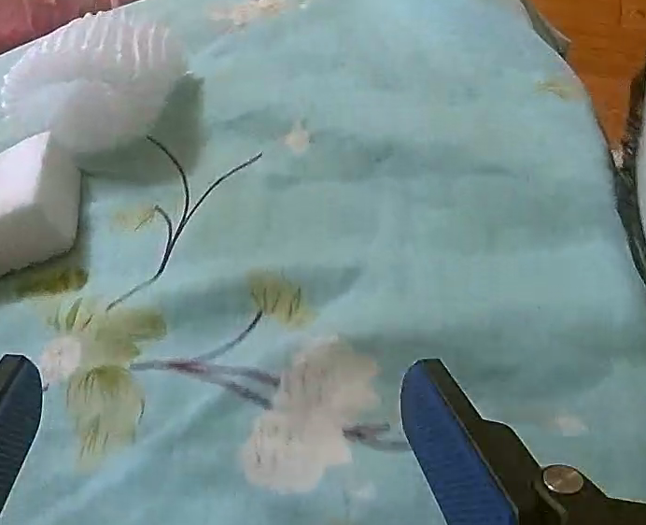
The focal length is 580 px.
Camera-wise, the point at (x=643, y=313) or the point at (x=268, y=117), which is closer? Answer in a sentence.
Of the point at (x=643, y=313) and the point at (x=268, y=117), the lower depth value goes to the point at (x=643, y=313).
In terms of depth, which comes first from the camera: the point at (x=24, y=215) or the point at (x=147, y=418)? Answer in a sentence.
Measured from the camera, the closer of the point at (x=24, y=215) and the point at (x=147, y=418) is the point at (x=147, y=418).
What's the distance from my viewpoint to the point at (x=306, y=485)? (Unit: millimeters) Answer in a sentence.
In camera coordinates, the point at (x=306, y=485) has a depth of 118 mm.
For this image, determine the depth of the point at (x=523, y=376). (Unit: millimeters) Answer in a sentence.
The depth of the point at (x=523, y=376) is 120 mm.
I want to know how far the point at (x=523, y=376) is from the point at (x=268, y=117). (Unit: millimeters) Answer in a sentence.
The 3D distance between the point at (x=523, y=376) and the point at (x=268, y=117) comes to 123 mm.
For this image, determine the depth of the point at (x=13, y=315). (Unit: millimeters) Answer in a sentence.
Seen from the camera, the point at (x=13, y=315) lies at a depth of 171 mm.
